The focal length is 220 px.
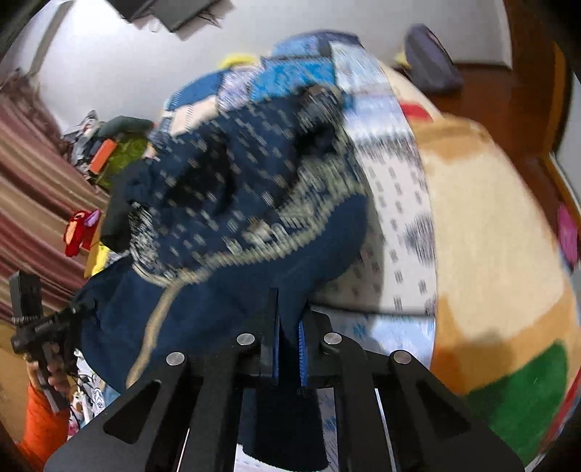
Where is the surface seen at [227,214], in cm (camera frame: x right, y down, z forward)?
(-6.6, -3.1, 25.6)

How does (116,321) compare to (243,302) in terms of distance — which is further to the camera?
(116,321)

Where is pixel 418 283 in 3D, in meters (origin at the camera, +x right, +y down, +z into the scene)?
(0.108, 0.035, 0.154)

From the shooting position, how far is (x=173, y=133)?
1.942 ft

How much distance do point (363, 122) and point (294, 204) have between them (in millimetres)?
185

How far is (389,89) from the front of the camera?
342 mm

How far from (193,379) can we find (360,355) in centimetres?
5.8

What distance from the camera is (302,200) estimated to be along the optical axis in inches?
9.10

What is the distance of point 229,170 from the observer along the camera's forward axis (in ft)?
0.886

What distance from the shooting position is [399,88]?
0.347 m

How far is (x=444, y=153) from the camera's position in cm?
19.8

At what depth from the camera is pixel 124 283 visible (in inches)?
10.69

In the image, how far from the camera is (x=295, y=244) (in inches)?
8.05

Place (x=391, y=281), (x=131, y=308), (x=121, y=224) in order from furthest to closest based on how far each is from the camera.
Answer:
(x=121, y=224), (x=131, y=308), (x=391, y=281)

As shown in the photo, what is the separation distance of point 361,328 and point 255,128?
0.842 feet

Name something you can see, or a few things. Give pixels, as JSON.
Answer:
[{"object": "striped curtain", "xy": [32, 203]}]

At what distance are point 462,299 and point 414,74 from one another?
4.543 feet

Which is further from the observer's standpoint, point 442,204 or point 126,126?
point 126,126
